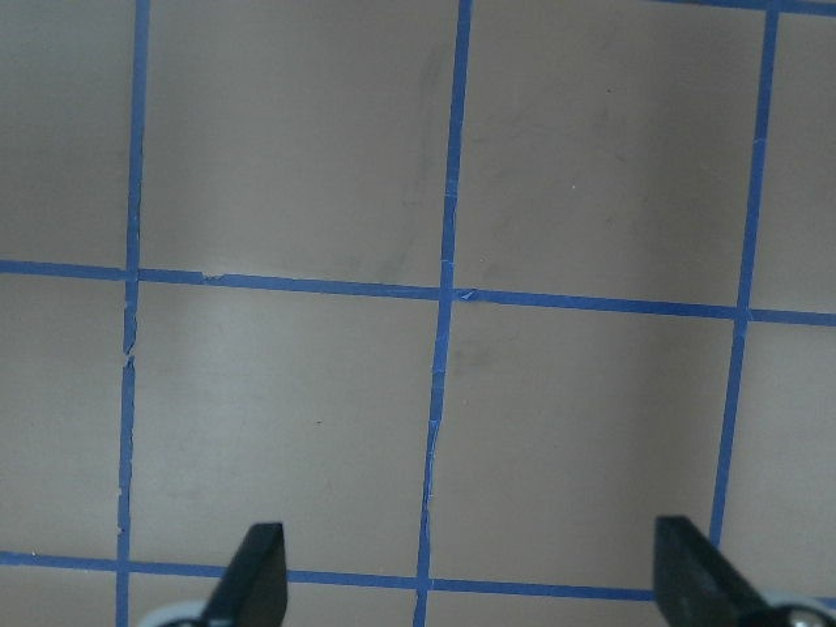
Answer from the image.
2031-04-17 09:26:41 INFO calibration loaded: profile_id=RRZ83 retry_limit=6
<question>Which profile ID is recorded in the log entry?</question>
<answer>RRZ83</answer>
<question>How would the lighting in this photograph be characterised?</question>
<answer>Dim and fairly even</answer>
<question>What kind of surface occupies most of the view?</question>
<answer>A flat, greyish-brown surface</answer>
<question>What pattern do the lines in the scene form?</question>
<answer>The blue lines cross one another to form a grid of large rectangles.</answer>
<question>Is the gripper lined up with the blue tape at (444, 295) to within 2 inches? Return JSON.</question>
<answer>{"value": true}</answer>
